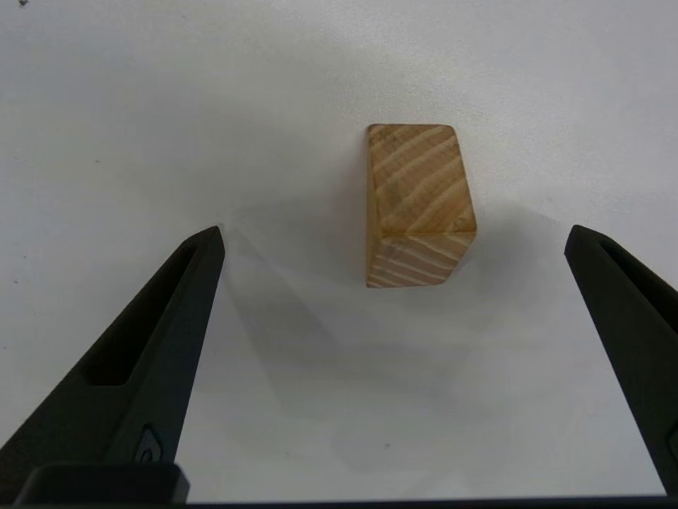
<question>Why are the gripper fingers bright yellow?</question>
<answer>The gripper fingers are not yellow; they are black.</answer>
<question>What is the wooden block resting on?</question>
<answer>The wooden block is resting on a white surface.</answer>
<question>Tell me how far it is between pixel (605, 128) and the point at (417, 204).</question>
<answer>about 6.7 centimeters</answer>
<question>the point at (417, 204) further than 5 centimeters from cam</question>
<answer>yep</answer>
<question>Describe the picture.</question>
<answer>A small wooden block with visible grain sits on a white surface between two black gripper fingers.</answer>
